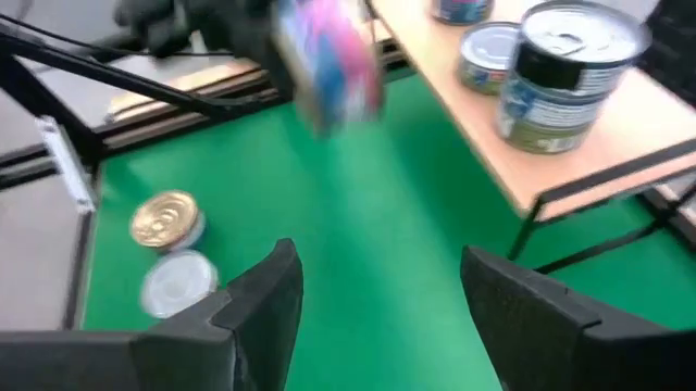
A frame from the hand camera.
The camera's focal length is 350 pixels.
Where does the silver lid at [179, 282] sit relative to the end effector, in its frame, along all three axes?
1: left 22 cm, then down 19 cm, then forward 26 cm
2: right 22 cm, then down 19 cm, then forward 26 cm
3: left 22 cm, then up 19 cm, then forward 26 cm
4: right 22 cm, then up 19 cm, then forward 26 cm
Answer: 1
